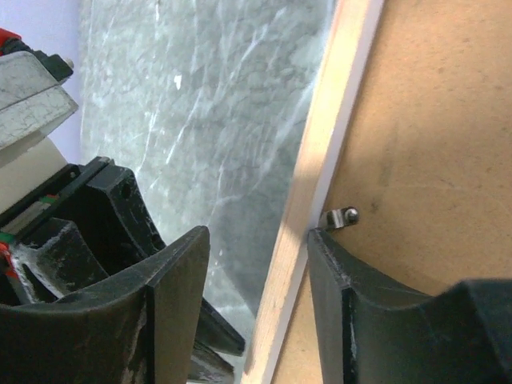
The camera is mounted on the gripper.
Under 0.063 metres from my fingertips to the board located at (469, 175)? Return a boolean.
false

